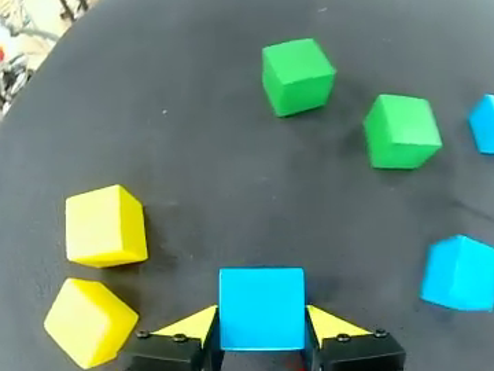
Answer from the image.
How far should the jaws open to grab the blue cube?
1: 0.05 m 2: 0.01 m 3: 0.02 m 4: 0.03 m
4
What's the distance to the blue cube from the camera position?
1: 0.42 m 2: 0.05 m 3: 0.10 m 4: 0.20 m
3
